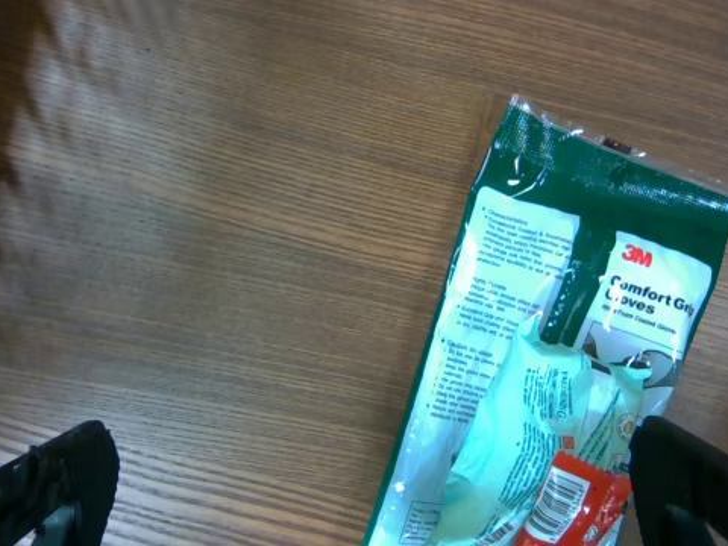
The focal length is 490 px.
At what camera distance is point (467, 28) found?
24.8 cm

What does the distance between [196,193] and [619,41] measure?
0.230 metres

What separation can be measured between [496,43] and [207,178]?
16.1 centimetres

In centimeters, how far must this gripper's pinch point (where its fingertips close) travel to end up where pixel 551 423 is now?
13.9

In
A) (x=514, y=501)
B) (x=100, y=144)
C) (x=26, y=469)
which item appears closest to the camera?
(x=26, y=469)

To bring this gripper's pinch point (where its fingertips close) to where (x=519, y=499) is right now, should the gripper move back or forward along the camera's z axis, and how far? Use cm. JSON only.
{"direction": "forward", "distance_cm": 10.9}

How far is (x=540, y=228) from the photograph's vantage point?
23.9 cm

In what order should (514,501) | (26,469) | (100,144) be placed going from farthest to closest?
(100,144)
(514,501)
(26,469)

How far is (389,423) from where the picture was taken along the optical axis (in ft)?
0.826

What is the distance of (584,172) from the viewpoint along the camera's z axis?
243mm

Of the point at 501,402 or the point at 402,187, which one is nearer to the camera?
the point at 501,402

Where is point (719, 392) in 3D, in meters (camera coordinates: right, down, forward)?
(0.192, 0.064, 0.259)

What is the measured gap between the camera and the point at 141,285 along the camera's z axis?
0.245 m

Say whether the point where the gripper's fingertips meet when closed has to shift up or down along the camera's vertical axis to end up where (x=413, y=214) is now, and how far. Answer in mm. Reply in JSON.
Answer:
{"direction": "up", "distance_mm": 63}

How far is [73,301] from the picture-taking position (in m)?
0.244

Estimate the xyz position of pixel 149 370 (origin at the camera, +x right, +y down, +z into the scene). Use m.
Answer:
(-0.107, 0.049, 0.247)

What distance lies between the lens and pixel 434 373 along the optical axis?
0.237 metres

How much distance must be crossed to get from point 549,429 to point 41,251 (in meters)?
0.252

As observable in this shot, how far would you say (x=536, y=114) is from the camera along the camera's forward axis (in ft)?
0.809

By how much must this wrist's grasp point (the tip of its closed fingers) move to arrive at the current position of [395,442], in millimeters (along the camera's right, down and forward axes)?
(15, 53, 157)

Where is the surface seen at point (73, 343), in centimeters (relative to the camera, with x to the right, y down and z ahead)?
(-14.4, 3.5, 24.5)

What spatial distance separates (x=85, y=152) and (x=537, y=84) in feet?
0.750

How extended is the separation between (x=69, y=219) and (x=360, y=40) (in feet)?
0.554

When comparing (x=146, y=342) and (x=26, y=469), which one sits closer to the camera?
(x=26, y=469)

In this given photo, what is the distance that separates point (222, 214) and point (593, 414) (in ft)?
0.641

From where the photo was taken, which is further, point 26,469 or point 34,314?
point 34,314

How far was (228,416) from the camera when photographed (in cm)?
24.9
